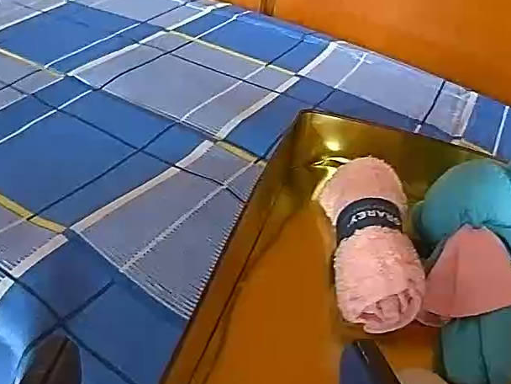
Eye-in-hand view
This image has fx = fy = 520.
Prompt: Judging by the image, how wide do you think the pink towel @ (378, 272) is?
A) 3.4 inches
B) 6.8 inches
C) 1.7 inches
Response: C)

